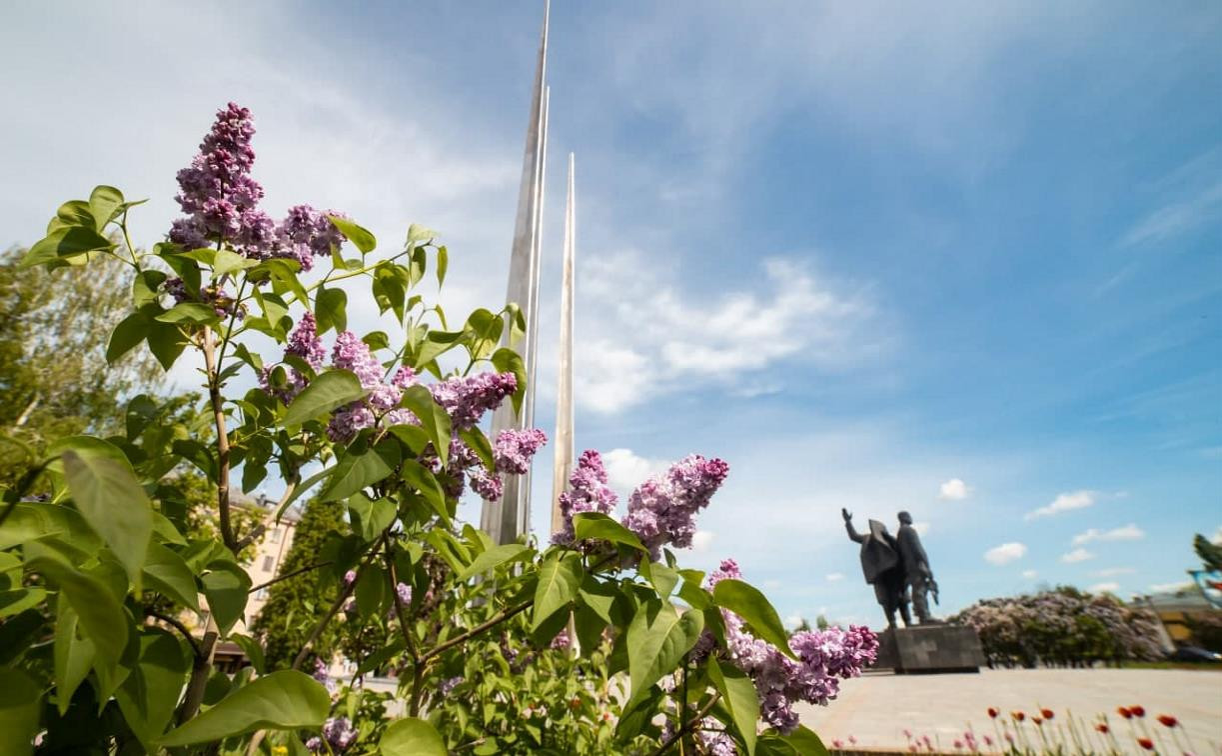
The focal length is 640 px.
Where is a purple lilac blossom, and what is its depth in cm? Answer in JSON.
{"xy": [239, 201], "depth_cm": 67.4}
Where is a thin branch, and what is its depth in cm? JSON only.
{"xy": [335, 607], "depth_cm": 59.9}
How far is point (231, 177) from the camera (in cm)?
66.9
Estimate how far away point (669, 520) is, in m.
0.657
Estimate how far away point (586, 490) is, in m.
0.684
